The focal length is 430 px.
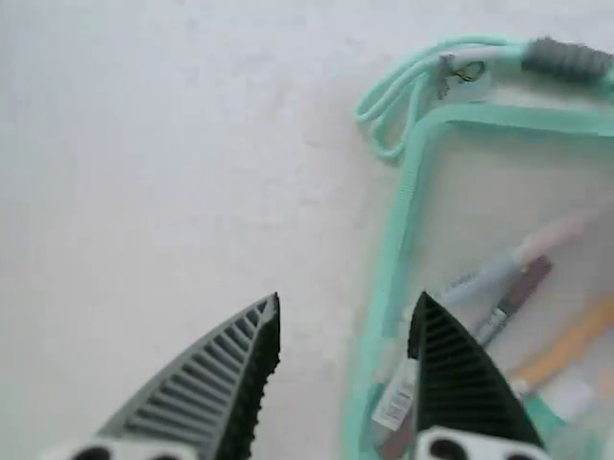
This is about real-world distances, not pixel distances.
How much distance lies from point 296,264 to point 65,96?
0.216 metres

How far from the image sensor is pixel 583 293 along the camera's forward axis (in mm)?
210

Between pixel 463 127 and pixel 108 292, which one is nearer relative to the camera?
pixel 463 127

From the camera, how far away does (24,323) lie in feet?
1.127

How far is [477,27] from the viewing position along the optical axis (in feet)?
0.730

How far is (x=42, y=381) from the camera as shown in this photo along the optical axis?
1.119ft

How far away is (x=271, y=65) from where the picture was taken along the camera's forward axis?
10.47 inches

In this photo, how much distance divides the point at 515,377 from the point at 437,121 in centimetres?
13.7

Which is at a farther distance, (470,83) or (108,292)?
(108,292)

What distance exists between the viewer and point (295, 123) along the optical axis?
0.262m

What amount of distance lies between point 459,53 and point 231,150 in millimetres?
144

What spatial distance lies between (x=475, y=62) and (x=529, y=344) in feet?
0.477

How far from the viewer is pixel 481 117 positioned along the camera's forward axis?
0.219m

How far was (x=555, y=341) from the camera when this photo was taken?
0.706ft

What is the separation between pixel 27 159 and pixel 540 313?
0.365 m

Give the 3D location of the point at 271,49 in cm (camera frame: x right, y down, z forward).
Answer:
(-2.2, -11.0, 26.5)

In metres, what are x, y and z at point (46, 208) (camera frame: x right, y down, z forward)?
(-0.199, -0.017, 0.331)

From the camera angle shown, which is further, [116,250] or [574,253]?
[116,250]

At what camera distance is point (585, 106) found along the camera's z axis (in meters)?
0.206

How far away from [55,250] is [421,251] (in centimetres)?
27.1

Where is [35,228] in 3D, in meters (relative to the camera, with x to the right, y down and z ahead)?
(-0.210, -0.001, 0.335)
